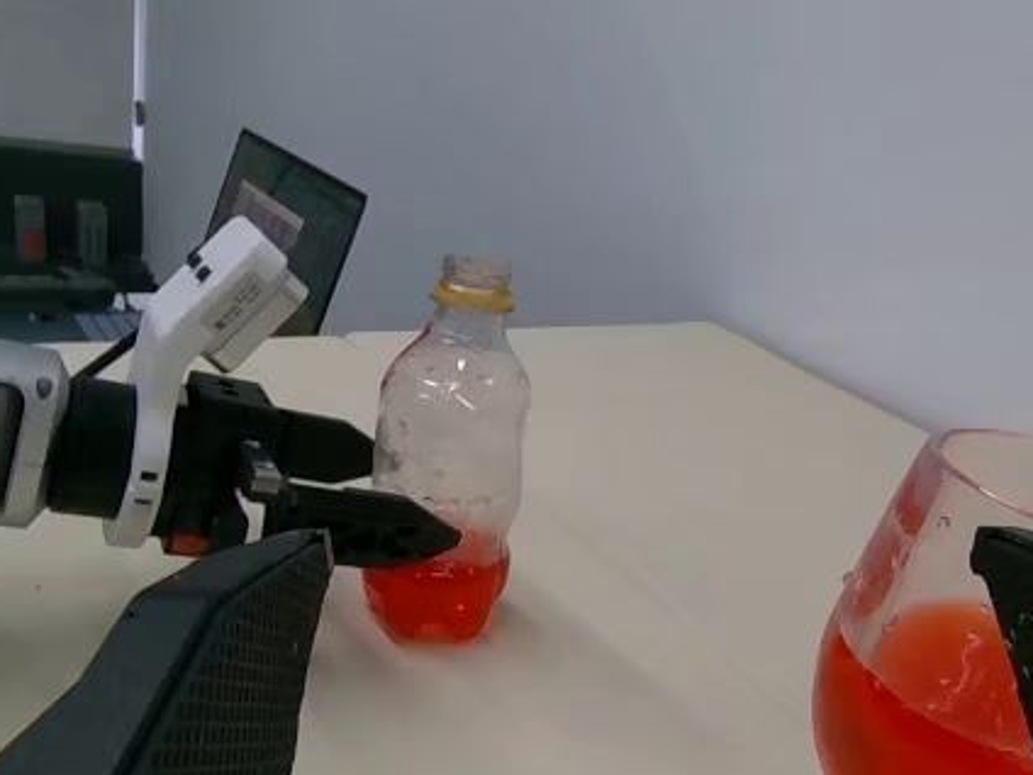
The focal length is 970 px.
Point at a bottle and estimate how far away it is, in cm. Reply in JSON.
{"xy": [454, 393], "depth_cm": 35.7}
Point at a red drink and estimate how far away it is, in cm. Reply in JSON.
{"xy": [437, 600], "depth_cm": 38.5}
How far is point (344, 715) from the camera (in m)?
0.346
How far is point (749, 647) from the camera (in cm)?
43.8
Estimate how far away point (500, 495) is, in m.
0.384
